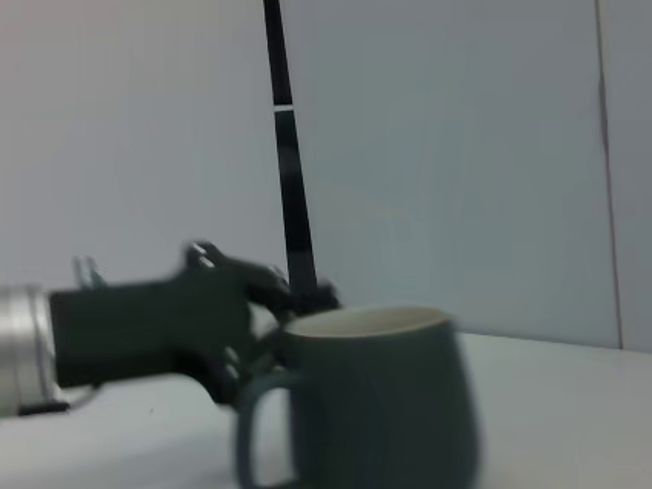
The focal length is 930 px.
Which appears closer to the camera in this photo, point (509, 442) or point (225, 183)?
point (509, 442)

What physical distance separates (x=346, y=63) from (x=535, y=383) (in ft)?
1.255

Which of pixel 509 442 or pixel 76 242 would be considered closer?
pixel 509 442

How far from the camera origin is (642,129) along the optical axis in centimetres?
64.1

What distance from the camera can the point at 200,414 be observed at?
64.0 cm

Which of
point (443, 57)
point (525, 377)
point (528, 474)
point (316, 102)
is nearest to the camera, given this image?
point (528, 474)

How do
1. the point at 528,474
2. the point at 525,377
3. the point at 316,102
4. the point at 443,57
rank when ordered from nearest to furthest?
1. the point at 528,474
2. the point at 525,377
3. the point at 443,57
4. the point at 316,102

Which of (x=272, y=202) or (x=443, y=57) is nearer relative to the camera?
(x=443, y=57)

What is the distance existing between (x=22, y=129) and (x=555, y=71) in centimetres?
45.0

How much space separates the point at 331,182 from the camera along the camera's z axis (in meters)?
0.914

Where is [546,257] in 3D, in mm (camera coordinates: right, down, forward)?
(171, 10, 725)

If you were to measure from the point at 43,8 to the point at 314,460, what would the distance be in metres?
0.566

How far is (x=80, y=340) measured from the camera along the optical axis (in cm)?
40.9

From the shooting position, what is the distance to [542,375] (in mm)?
633

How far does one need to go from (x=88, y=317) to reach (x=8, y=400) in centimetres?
4.9

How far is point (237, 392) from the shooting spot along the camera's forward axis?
1.387 ft

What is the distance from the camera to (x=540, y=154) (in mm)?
713

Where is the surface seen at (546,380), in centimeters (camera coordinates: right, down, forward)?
(14.8, 9.1, 62.2)

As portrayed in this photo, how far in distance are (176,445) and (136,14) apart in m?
0.463

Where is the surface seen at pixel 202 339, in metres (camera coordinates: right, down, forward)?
(-0.057, 0.044, 0.426)

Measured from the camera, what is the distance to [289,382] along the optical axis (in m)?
0.408

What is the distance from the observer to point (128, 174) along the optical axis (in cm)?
87.5

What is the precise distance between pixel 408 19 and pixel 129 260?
0.335 m
